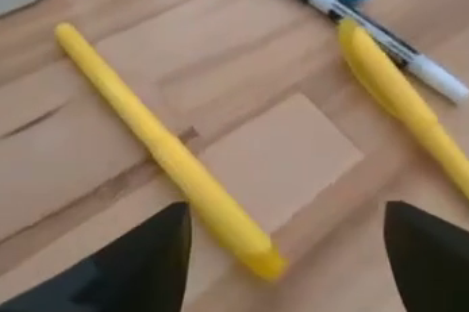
required lateral move for the yellow marker @ <235, 230> = left
gripper-frame vertical shift to the yellow marker @ <235, 230> (millimetres; use signs: + is down) = 19
approach-axis distance from fingertips to the yellow marker @ <235, 230> (millimetres) = 29
